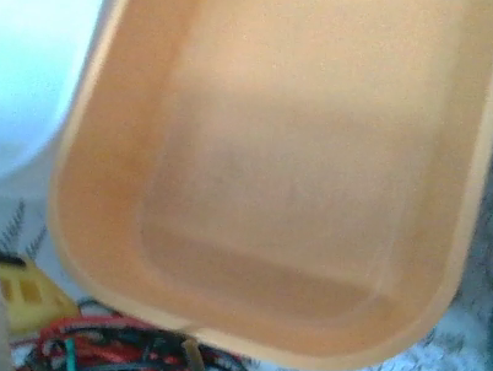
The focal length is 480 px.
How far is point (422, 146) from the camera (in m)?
0.23
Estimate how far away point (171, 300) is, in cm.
22.2
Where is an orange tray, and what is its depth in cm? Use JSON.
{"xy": [274, 161], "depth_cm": 24.9}
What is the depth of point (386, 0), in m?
0.25
